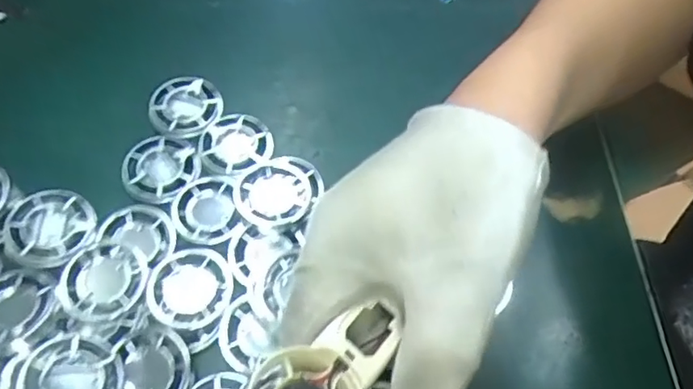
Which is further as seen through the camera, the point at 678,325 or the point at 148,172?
the point at 678,325

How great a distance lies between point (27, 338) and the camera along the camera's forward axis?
0.256m

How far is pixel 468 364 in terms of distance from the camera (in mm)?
187

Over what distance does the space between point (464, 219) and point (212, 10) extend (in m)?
0.259

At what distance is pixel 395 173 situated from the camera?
0.682 feet

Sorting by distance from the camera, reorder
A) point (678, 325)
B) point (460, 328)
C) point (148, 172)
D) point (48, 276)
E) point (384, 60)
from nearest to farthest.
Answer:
point (460, 328) < point (48, 276) < point (148, 172) < point (678, 325) < point (384, 60)

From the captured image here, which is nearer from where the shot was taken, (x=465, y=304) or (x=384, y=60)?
(x=465, y=304)

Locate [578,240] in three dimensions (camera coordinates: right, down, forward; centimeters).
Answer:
(12.7, 2.5, 32.0)

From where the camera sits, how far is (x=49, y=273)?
10.65 inches

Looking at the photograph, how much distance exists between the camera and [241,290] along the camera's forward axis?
28.0 cm

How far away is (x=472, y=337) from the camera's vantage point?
18.7cm

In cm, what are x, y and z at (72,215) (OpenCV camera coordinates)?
(-13.2, 1.0, 28.5)

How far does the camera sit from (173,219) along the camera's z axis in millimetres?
297

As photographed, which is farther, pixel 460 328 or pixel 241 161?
pixel 241 161

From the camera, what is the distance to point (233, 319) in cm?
27.0

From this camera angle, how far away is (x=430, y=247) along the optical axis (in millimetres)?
191

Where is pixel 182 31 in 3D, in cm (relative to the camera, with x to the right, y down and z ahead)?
(-11.1, -11.1, 40.0)

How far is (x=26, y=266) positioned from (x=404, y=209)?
0.183 meters

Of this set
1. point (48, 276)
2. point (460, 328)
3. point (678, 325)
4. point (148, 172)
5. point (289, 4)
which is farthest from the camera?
point (289, 4)

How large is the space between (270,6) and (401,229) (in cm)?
24.8

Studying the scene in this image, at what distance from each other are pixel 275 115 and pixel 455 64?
0.710 ft

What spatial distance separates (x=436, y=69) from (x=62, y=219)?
320mm

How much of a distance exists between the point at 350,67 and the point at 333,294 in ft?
0.992
